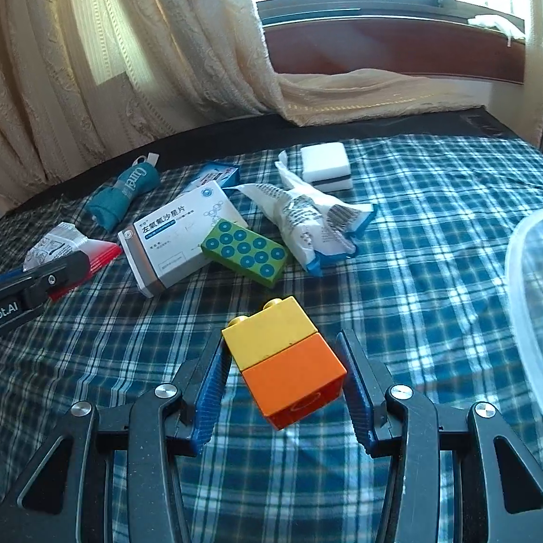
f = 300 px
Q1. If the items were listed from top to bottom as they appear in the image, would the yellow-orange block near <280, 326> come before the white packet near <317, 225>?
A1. No

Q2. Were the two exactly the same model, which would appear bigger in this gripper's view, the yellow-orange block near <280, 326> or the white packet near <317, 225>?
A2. The yellow-orange block

